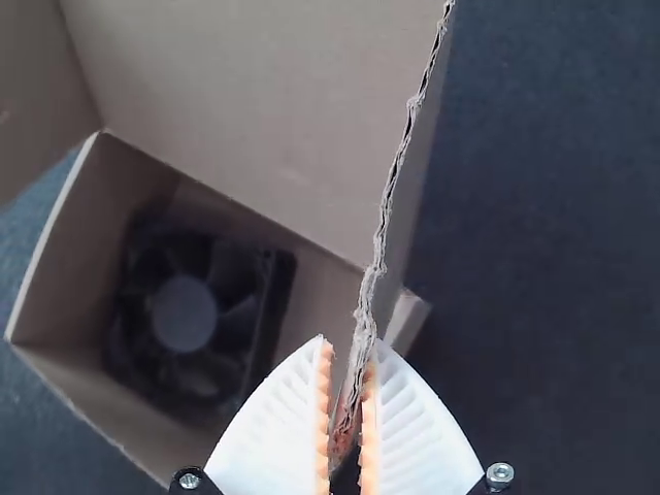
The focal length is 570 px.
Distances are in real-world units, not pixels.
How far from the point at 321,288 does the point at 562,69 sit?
0.623ft

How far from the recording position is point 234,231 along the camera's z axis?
0.32m

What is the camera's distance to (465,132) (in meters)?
0.30

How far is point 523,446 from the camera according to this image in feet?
0.88

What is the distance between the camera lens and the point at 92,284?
0.30m

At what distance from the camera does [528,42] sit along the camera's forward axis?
300 millimetres

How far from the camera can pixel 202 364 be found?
0.29m

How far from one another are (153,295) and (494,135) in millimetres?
207

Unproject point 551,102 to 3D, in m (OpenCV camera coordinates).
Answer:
(0.121, -0.090, 0.292)

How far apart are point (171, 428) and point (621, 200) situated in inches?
10.73

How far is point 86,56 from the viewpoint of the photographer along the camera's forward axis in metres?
0.21

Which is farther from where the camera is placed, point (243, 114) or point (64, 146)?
point (64, 146)

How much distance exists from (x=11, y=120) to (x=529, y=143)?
0.26 m

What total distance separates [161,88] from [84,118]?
6.0 centimetres

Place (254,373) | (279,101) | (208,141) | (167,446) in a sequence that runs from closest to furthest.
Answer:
(279,101) → (208,141) → (167,446) → (254,373)

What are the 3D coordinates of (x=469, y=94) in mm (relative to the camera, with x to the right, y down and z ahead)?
(75, -94, 303)

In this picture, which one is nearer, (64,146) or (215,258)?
(64,146)

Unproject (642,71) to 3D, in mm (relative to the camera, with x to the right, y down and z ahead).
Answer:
(187, -115, 281)

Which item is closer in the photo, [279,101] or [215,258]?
[279,101]

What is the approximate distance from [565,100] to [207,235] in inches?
8.44

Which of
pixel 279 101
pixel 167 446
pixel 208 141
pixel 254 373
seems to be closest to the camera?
pixel 279 101

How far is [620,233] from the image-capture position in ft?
0.90

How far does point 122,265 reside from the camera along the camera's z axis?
316 millimetres
